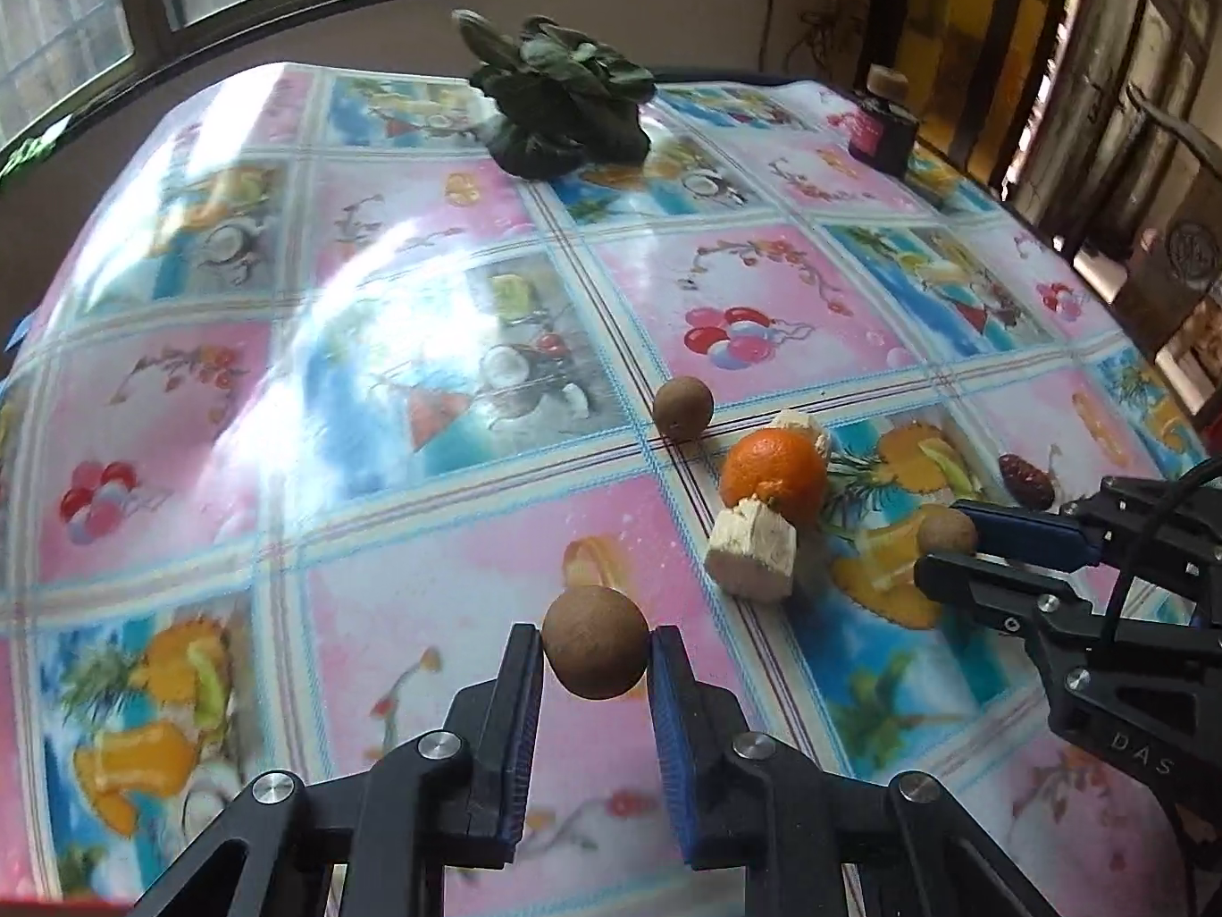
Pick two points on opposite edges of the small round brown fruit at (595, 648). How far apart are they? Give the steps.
Actual span ≈ 2.4 cm
Edge pixels: (595, 585), (595, 699)
Apparent span = 699 - 585 = 114 px
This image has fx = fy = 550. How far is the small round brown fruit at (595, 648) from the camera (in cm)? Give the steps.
Depth = focal length * actual span / apparent span = 550 * 2.4 / 114 = 11.6 cm
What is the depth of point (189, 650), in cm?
15.6
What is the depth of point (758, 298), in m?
0.24
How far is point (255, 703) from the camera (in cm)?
14.9
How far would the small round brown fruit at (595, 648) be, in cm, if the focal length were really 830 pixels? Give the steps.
Depth = focal length * actual span / apparent span = 830 * 2.4 / 114 = 17.5 cm
